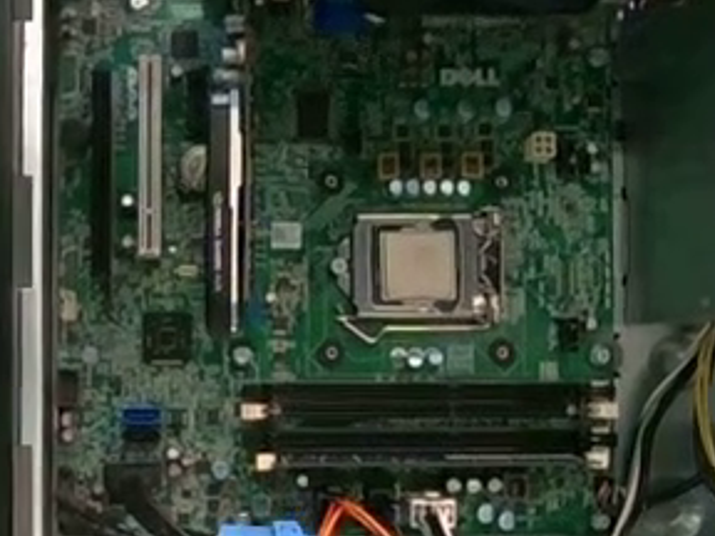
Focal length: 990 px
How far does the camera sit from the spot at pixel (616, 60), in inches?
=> 18.4
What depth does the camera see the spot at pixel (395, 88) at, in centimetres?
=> 44.5
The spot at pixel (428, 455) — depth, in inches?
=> 16.6
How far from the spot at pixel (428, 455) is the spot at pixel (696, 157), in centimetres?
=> 15.8
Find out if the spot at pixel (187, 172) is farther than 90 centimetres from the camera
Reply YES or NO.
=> NO
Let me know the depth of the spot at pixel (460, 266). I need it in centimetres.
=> 43.4
